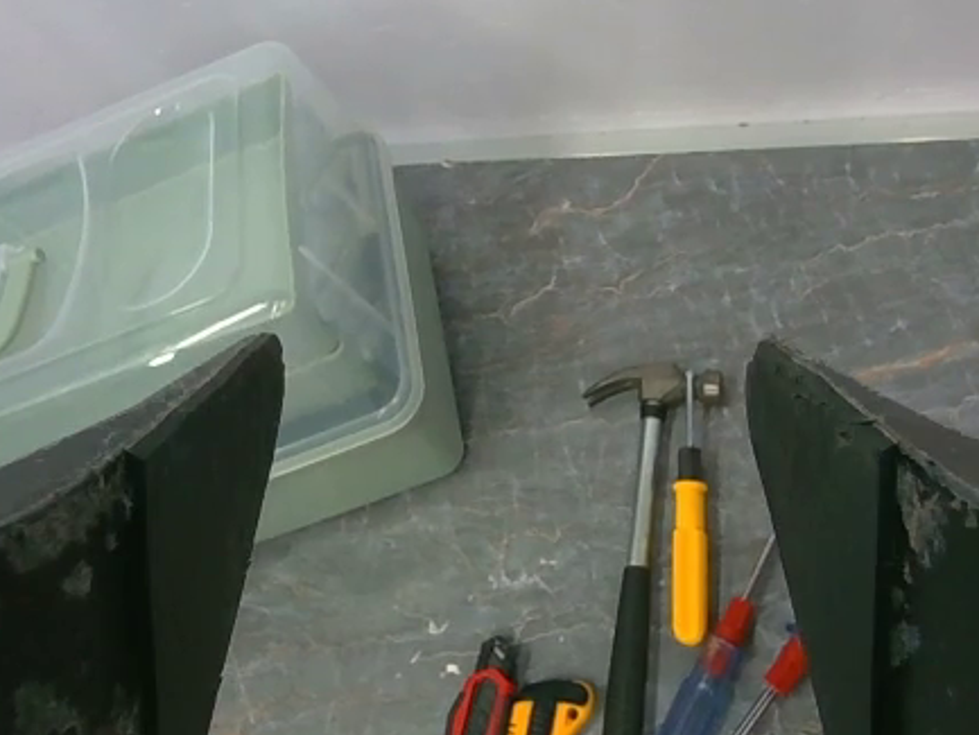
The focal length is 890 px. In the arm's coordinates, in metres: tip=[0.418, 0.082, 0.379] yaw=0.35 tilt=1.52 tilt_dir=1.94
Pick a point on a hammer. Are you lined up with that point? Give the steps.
Hammer: at (634, 566)
Going straight down, the gripper lands at: (735, 707)
Offset right in the picture ~ -0.043 m
Offset up in the picture ~ 0.070 m
Picture right, in the arm's axes = (cos(yaw), sin(yaw)) = (cos(0.35), sin(0.35)) = (0.939, 0.343)
Picture up, in the arm's axes = (-sin(yaw), cos(yaw)) = (-0.343, 0.939)
Move = offset right * picture right + offset up * picture up = -0.043 * (0.939, 0.343) + 0.070 * (-0.343, 0.939) = (-0.064, 0.051) m
New position = tip + move = (0.418, 0.082) + (-0.064, 0.051) = (0.354, 0.133) m
Distance to move = sqrt((-0.064)**2 + 0.051**2) = 0.082 m
Lined up (within 0.02 m)? 0.082 >= 0.02, so no
